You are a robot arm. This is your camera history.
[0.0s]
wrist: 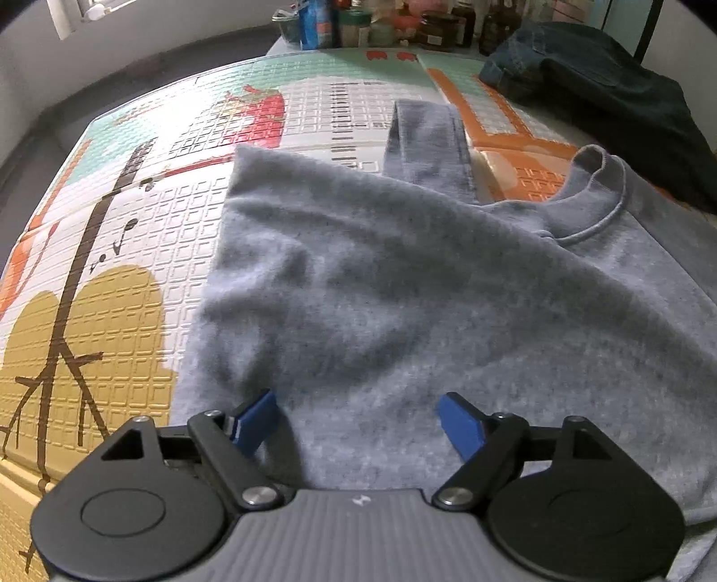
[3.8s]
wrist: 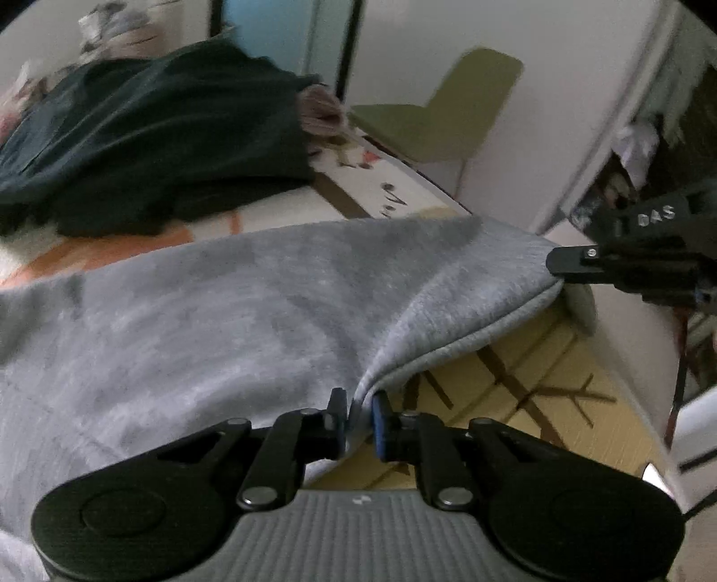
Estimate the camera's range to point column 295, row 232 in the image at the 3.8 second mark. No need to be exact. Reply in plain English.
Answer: About 0.25m.
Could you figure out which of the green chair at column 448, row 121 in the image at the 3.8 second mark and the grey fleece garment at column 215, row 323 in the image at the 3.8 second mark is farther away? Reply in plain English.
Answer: The green chair sits farther back.
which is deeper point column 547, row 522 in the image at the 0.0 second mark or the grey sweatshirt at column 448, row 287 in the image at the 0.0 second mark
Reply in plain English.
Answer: The grey sweatshirt at column 448, row 287 in the image at the 0.0 second mark is further.
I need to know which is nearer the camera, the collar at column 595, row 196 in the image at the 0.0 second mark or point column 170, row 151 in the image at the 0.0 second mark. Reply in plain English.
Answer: I'd say the collar at column 595, row 196 in the image at the 0.0 second mark.
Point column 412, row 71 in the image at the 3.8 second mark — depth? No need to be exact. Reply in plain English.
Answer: The depth is 1.18m.
